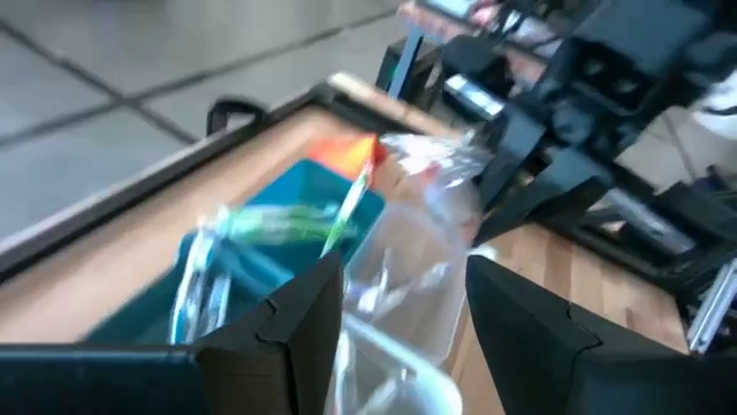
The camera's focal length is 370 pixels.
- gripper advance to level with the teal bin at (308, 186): 391 millimetres.
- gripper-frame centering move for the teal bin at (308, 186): 97 millimetres to the left, 87 millimetres down.
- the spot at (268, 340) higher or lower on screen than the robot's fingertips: Lower.
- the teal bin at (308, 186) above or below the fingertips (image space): Above.
